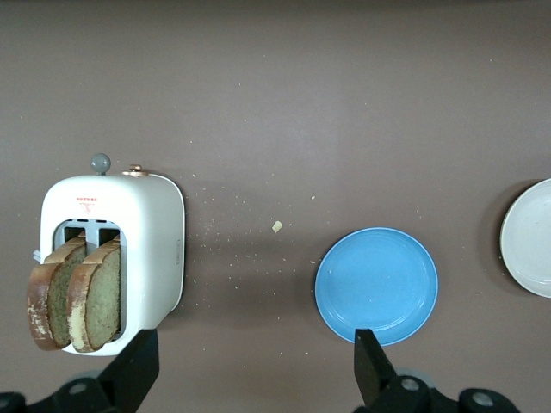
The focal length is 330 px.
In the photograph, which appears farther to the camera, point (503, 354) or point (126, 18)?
point (503, 354)

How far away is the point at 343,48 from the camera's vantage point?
20.45 inches

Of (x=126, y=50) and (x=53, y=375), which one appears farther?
(x=53, y=375)

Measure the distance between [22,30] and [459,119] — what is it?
2.301 ft

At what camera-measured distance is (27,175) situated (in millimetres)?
540

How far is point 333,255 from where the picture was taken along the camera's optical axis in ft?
1.778

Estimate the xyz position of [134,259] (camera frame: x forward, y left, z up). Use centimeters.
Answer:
(39.1, 16.9, -5.8)

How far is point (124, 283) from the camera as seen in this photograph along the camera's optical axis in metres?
0.396

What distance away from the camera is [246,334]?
22.28 inches

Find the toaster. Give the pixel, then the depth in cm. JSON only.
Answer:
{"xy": [129, 249], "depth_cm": 38.9}

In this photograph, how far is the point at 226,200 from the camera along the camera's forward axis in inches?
21.40

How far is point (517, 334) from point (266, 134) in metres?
0.541

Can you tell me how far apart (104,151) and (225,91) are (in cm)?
21.8

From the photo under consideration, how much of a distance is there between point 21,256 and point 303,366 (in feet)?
1.681

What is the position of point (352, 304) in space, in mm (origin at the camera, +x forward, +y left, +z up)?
(552, -123, -156)

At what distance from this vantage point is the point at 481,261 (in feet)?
1.808

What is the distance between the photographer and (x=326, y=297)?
547mm
